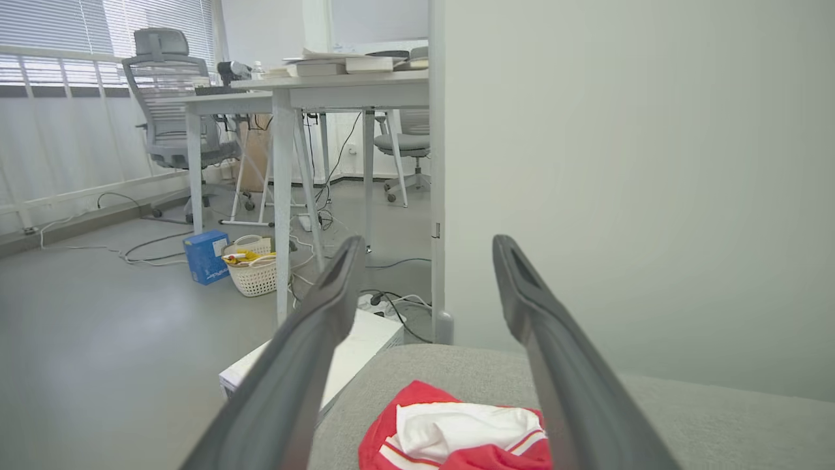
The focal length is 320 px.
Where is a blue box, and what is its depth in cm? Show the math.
Position in the image: (204, 245)
Opposite edges: (203, 233), (216, 280)
Span in pixels = √((216 − 203)² + (280 − 233)²) = 49 px
Real span ≈ 21.3 cm
Distance = focal length × real span / span in pixels = 320 × 21.3 / 49 = 139.1 cm
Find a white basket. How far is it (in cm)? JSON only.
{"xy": [253, 278], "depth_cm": 122.7}
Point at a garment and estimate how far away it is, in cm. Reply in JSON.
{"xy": [430, 433], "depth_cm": 26.1}
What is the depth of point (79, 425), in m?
0.733
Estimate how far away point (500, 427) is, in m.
0.257
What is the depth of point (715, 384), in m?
0.536
